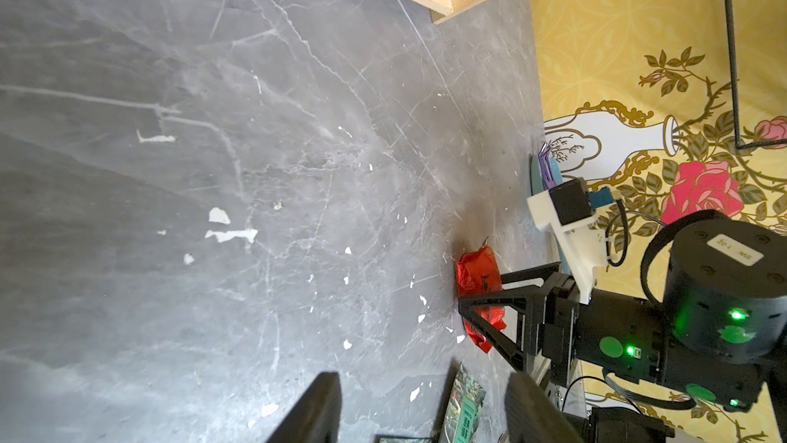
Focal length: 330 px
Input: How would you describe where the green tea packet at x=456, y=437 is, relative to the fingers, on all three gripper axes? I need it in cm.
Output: Right 3.4 centimetres, down 21.3 centimetres, forward 10.9 centimetres
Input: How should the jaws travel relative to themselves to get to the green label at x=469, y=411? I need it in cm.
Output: Right 5.0 centimetres, down 21.7 centimetres, forward 13.4 centimetres
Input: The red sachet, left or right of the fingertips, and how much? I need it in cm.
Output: Right 6.1 centimetres
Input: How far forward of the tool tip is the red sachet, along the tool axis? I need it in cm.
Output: 19.6 centimetres
